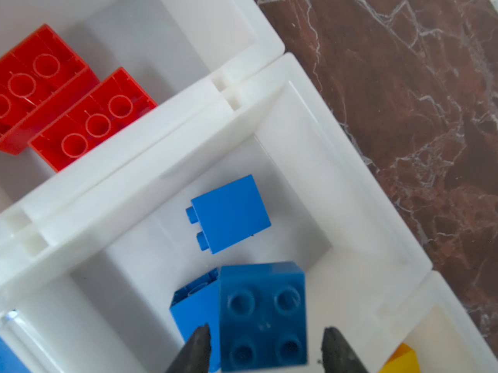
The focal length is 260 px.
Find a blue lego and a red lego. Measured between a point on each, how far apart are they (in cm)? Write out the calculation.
Blue lego: pixel (230, 211), depth ~ 15.2 cm
Red lego: pixel (37, 81), depth ~ 14.7 cm
Gap in the image plane ~ 12.8 cm
Depth gap = 15.2 - 14.7 = 0.5 cm
Total distance = sqrt(gap in the image plane**2 + depth gap**2) = sqrt(12.8**2 + 0.5**2) = 12.8 cm
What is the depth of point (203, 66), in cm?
18.8
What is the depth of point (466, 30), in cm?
25.4
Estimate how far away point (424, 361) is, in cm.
17.8
